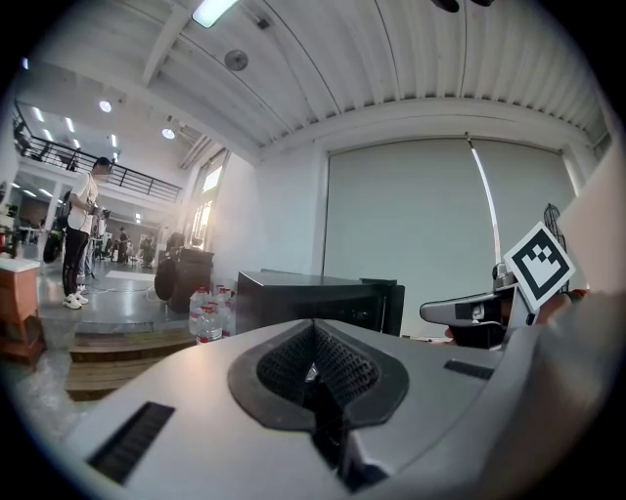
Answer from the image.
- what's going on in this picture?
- a fisheye view from a gripper shows a bright indoor space with a white ribbed ceiling, a dark boxy object and plastic bottles nearby, and a person standing off to the left.
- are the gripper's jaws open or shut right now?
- looks mostly open
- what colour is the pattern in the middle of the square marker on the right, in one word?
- white
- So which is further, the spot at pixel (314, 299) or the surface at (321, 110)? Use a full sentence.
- Of the spot at pixel (314, 299) and the surface at (321, 110), the camera is farther from the surface at (321, 110).
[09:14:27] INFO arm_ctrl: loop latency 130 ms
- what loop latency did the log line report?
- the log reported a loop latency of 130 ms.
